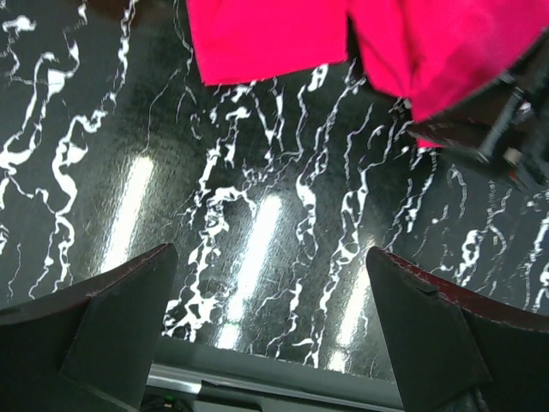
the surface at (316,92) distance from lens (millimeters) ... 333
range to the surface at (397,317) (millimeters) ... 112
the surface at (165,277) camera range (millimeters) ... 135
depth of the surface at (191,328) (millimeters) ... 331
direct distance the surface at (85,106)–the surface at (397,317) (millimeters) ... 299
viewer distance to the surface at (85,106) (millimeters) ... 288
